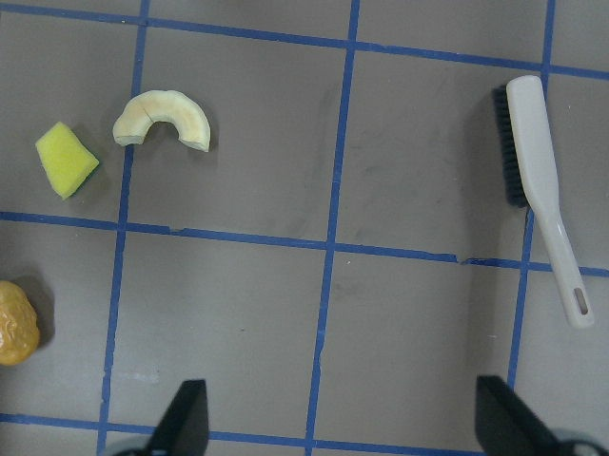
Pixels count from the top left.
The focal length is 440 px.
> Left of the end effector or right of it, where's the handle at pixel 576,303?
right
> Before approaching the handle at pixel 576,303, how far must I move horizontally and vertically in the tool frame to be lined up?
28.0 cm to the right and 5.3 cm down
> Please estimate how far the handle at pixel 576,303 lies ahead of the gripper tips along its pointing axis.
approximately 31.2 cm
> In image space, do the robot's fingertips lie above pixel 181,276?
no
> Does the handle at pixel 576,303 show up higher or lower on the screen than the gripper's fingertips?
higher
